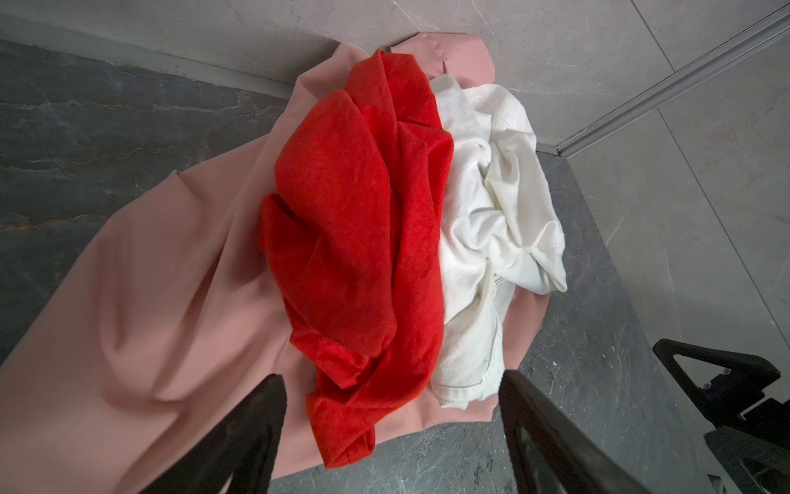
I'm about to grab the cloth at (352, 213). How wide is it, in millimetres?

about 87 millimetres

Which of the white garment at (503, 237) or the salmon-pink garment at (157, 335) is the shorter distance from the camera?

the salmon-pink garment

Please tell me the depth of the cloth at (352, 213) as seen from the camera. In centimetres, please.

about 12.3 centimetres

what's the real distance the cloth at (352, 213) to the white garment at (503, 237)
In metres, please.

about 0.143 metres

